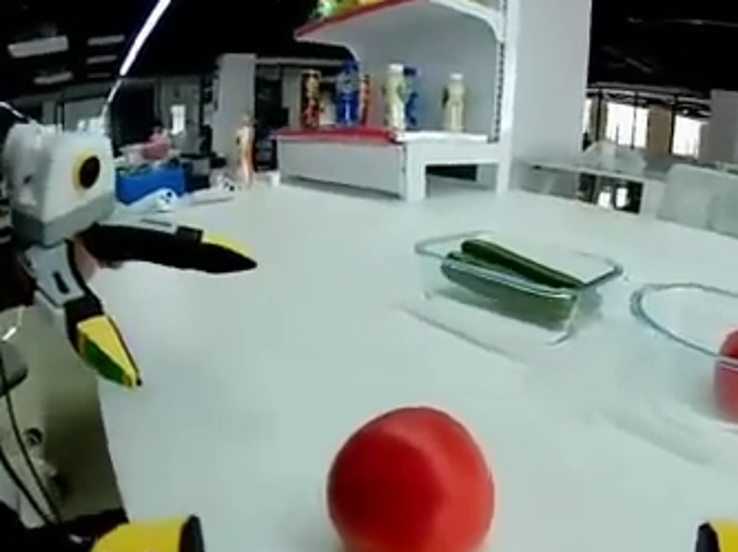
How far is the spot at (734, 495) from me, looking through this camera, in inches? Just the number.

7.5

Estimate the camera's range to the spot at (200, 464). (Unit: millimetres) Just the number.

258

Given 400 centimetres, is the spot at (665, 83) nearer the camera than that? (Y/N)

N

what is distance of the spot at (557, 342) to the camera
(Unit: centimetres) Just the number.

40.1

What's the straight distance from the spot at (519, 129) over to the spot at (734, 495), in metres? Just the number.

3.105

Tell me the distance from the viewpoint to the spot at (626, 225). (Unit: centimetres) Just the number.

93.8

